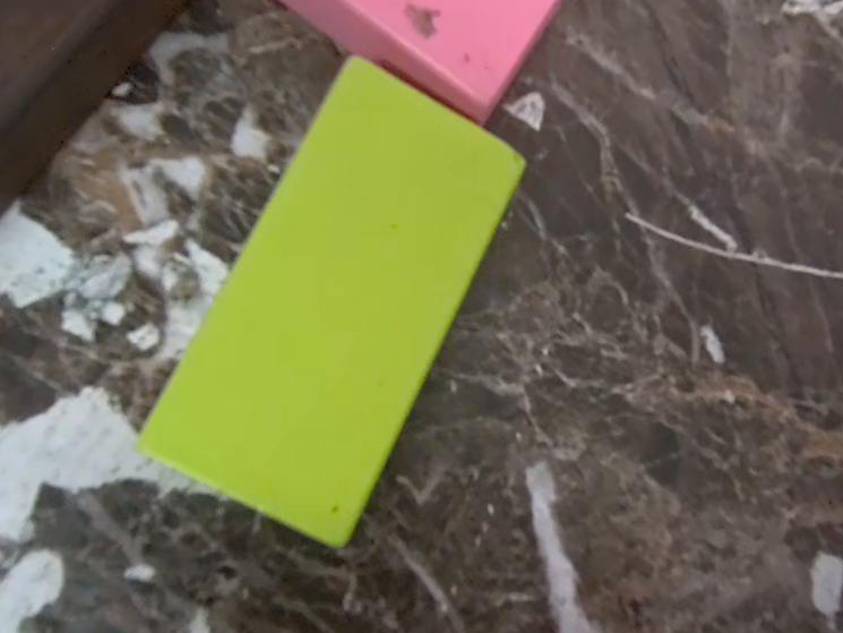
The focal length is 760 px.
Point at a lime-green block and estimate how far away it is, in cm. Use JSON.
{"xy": [306, 362], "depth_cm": 10.5}
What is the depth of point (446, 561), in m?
0.121
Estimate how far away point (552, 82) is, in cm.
13.6
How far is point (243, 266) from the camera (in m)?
0.104
